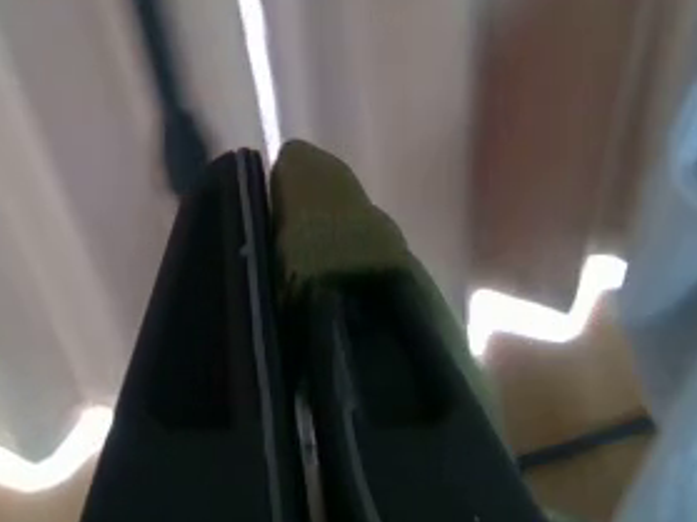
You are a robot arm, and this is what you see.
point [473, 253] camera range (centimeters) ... 110.9
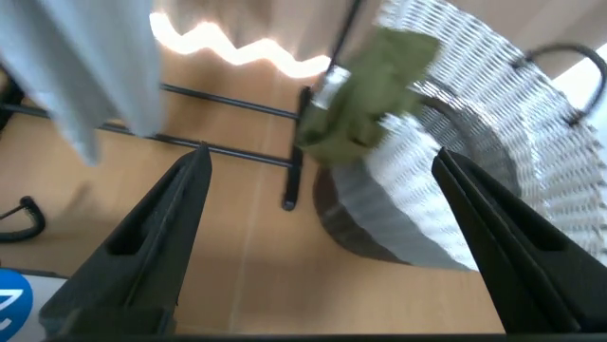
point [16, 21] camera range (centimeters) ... 29.8
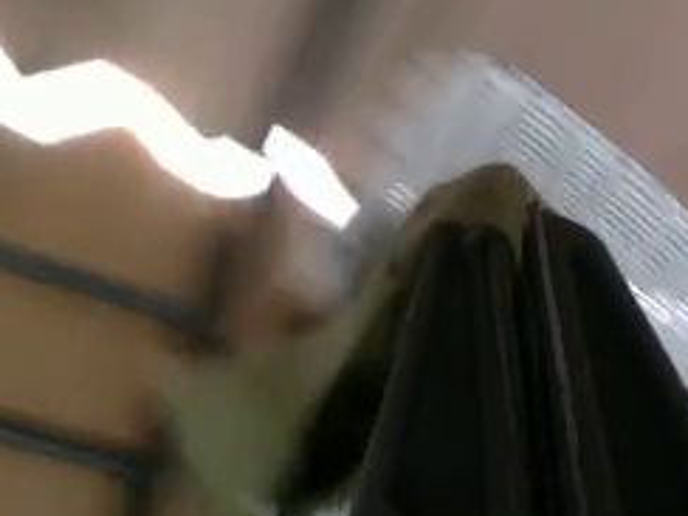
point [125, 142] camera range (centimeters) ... 94.6
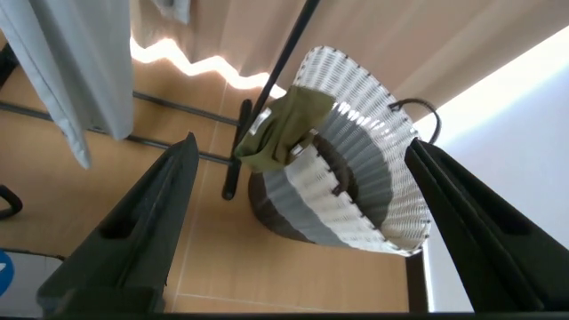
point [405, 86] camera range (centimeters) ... 107.1
